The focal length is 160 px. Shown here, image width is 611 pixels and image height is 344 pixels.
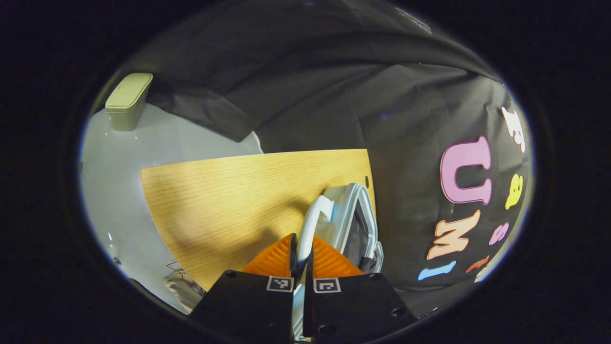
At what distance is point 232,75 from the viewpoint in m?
0.430

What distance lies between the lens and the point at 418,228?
56.1 cm

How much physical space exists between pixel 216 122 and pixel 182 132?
0.663ft

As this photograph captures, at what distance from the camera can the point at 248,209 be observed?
14.4 cm

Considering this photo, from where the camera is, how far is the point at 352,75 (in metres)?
0.505

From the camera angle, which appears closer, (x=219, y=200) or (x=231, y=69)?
(x=219, y=200)

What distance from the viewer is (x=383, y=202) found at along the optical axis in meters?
0.660

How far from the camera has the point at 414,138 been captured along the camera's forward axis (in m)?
0.514

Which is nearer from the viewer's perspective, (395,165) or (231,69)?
(231,69)

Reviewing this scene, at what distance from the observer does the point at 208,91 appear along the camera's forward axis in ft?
1.565

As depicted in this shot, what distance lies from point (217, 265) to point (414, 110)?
2.551ft

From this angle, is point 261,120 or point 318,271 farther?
point 261,120

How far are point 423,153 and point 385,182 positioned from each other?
0.783 feet

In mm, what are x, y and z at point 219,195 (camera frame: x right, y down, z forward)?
(-78, 20, 121)

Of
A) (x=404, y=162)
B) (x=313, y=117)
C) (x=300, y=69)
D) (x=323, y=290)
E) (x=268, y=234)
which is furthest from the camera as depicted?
(x=313, y=117)

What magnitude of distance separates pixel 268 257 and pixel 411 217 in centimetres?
74.3

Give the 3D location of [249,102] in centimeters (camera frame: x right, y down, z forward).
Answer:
(-27.4, -40.3, 63.2)

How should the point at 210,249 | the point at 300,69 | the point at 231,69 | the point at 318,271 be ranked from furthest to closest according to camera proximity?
1. the point at 300,69
2. the point at 231,69
3. the point at 210,249
4. the point at 318,271

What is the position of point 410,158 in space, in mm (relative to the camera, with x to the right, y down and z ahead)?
(455, -83, 545)

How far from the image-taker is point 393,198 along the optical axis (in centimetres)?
62.7

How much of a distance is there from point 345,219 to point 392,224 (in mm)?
665

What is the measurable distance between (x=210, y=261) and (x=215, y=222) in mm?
43

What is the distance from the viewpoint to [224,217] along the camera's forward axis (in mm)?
121
